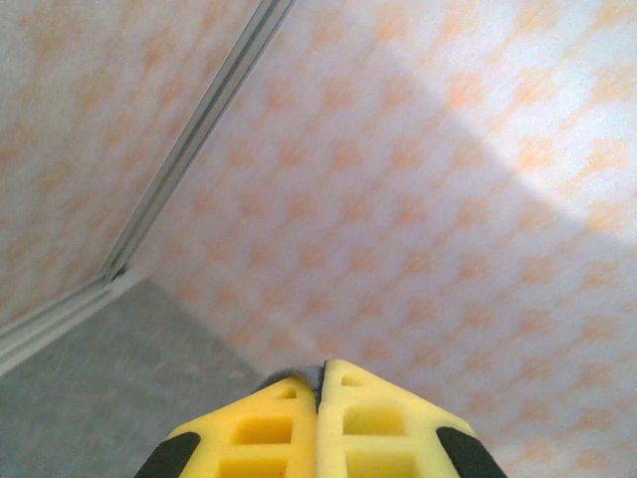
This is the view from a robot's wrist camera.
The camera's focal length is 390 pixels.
<question>How much more remote from the camera is pixel <182, 347> than pixel <439, 186>? In m, please. Reply in plain English.</question>
<answer>0.129 m behind.</answer>
<question>Of pixel <455, 301> and pixel <363, 404>, which sits deeper in the scene? Reply in plain English.</question>
<answer>Probably pixel <455, 301>.</answer>
<question>From the camera's viewpoint, is pixel <299, 432> closer in than pixel <412, 176>? (yes/no)</question>
<answer>Yes</answer>
<question>I want to know how far pixel <439, 186> is from pixel <182, 347>. In m, please. Reply in plain English.</question>
<answer>roughly 0.551 m</answer>
<question>I'm wondering how far pixel <455, 301> is from pixel <363, 404>. In m, please. Reply in plain English.</question>
<answer>roughly 0.656 m</answer>
<question>From the camera, how far is pixel <433, 188>? In m, please. Reply in plain English.</question>
<answer>I'd estimate 0.623 m.</answer>
<question>Measure the straight-line distance from pixel <412, 176> to pixel <299, 432>. In m, please. Reply in plain English.</question>
<answer>The distance is about 0.598 m.</answer>
